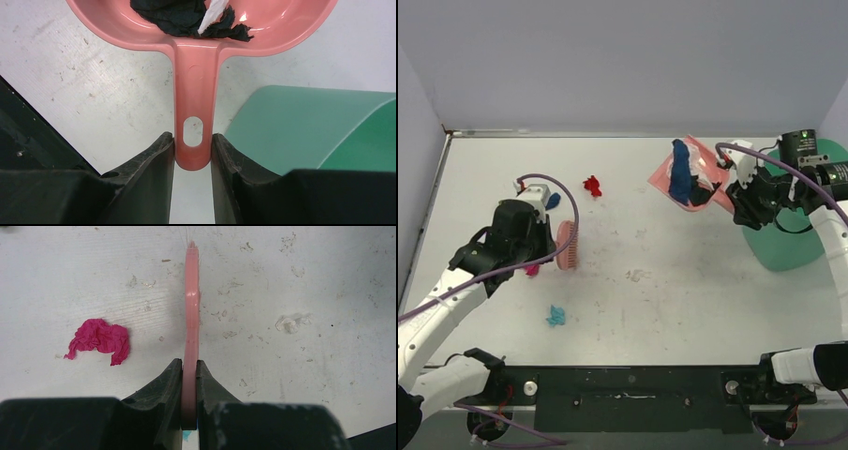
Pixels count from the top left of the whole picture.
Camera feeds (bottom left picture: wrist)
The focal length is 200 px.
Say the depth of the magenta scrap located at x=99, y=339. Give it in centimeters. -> Roughly 26.4 centimeters.
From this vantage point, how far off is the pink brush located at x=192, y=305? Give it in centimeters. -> Close to 15.4 centimeters.
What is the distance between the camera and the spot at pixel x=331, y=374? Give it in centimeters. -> Maybe 34.4 centimeters.
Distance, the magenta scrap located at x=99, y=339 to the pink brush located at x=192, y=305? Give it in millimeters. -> The distance is about 168 millimeters.
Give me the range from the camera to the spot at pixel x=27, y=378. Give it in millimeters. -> Looks like 260 millimeters.
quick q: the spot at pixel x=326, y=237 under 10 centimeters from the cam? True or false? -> False.
